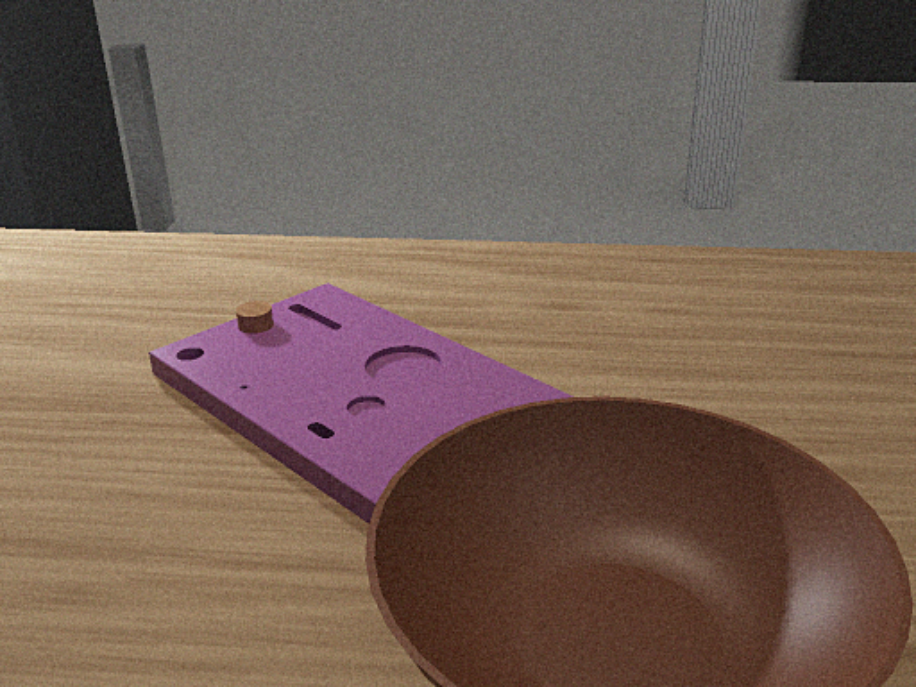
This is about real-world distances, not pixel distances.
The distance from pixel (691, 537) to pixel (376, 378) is 19.2 centimeters.
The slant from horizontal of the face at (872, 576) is 64°.
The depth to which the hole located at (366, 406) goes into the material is 0.3 centimeters.
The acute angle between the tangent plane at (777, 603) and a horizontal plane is 38°.
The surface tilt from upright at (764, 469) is 28°.
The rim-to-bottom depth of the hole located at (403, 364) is 0.4 centimeters.
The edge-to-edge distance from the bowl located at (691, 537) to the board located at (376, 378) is 2.8 centimeters.
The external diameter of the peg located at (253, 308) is 2.1 centimeters.
